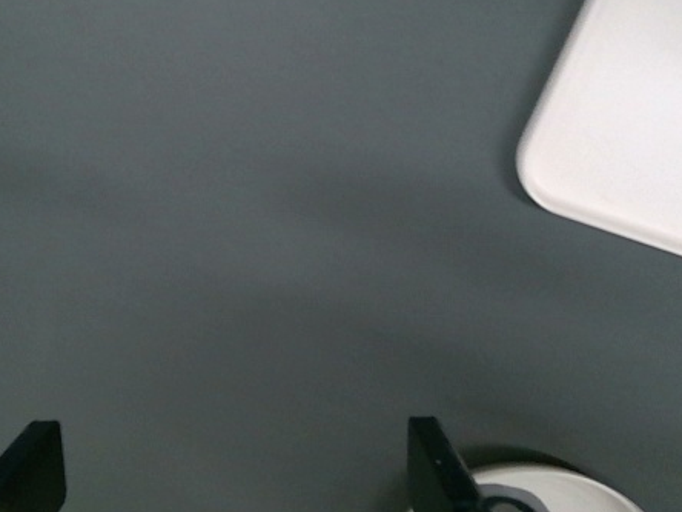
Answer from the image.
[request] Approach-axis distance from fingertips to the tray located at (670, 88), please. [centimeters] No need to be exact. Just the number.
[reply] 20
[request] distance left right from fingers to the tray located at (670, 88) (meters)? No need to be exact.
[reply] 0.24 to the right
